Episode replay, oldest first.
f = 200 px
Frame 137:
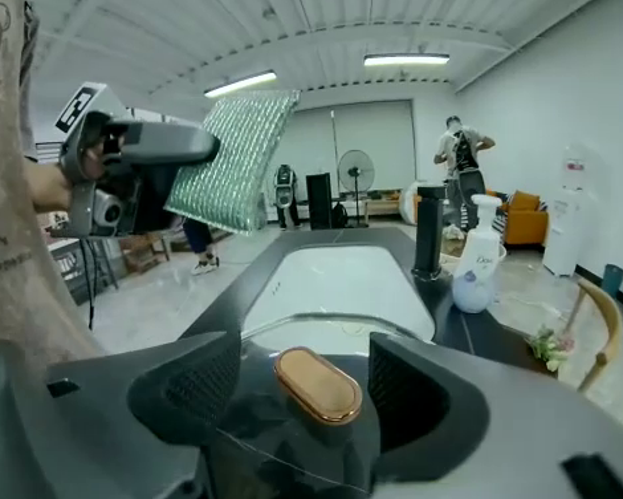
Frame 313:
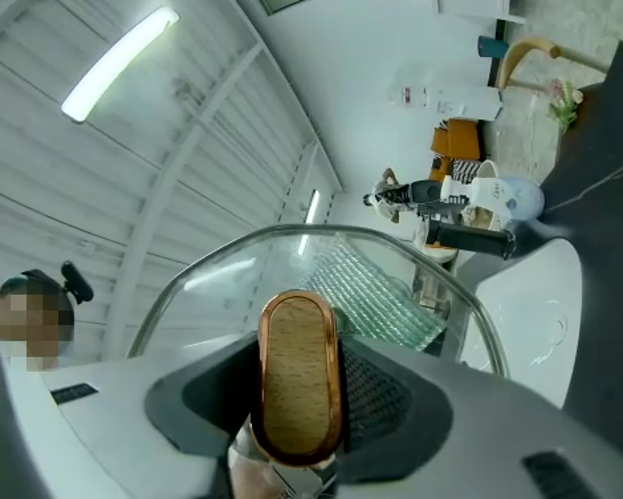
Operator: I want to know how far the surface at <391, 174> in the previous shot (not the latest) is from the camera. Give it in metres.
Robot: approx. 3.95 m
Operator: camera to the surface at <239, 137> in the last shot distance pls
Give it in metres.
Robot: approx. 2.11 m
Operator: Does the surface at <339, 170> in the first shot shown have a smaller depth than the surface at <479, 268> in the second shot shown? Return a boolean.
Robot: false
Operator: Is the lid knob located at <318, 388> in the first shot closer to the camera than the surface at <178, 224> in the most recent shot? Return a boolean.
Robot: true
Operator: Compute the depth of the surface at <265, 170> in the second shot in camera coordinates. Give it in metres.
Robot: approx. 2.65 m
